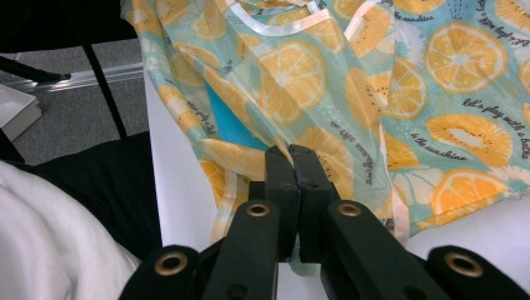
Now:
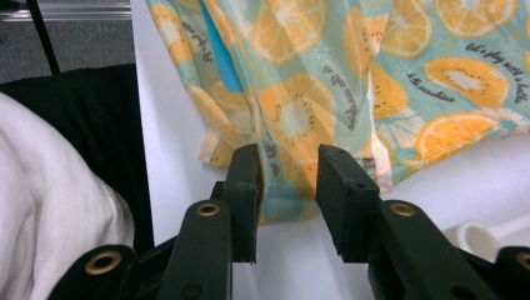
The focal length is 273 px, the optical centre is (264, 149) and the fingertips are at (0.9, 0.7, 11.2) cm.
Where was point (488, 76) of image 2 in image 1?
[489, 133]
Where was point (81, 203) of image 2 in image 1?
[111, 280]
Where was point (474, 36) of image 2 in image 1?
[469, 91]
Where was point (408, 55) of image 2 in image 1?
[407, 116]
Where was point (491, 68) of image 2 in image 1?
[492, 123]
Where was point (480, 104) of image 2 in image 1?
[488, 163]
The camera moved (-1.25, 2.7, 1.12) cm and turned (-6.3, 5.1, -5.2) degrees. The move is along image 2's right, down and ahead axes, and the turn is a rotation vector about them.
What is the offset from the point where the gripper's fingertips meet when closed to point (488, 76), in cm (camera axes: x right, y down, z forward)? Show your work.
In image 1: (489, 133)
Lens distortion: small
Corrected for the turn = (489, 133) rotated by (6.3, -5.1, 5.2) degrees = (454, 123)
Shift in y = 123 - 76 = 47 px
Pixels from centre = 123 - 149 = -26 px
Depth = (focal length * move down - pixels from centre * move ahead) / shift = (273 * 2.7 - (-26) * 1.12) / 47 = (737.1 - (-29.12)) / 47 = 766.22 / 47 = 16.3 cm
Right of the camera = (x - centre x) * depth / focal length = (488 - 264) * 16.3 / 273 = 13.4 cm
Down from the camera = (y - centre y) * depth / focal length = (76 - 149) * 16.3 / 273 = -4.4 cm
From the fingertips = (right, down, depth) - fingertips = (13.4, -4.4, 16.3) - (0.9, 0.7, 11.2) = (12.5, -5.1, 5.1) cm
Between the fingers? no
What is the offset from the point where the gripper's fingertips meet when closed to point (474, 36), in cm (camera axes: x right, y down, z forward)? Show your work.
In image 1: (469, 91)
Lens distortion: small
Corrected for the turn = (469, 91) rotated by (6.3, -5.1, 5.2) degrees = (443, 81)
Shift in y = 81 - 36 = 45 px
Pixels from centre = 81 - 149 = -68 px
Depth = (focal length * move down - pixels from centre * move ahead) / shift = (273 * 2.7 - (-68) * 1.12) / 45 = (737.1 - (-76.16)) / 45 = 813.26 / 45 = 18.1 cm
Right of the camera ≈ 14.1 cm
Down from the camera ≈ -7.6 cm
From the fingertips = (right, down, depth) - fingertips = (14.1, -7.6, 18.1) - (0.9, 0.7, 11.2) = (13.2, -8.3, 6.9) cm
Between the fingers? no
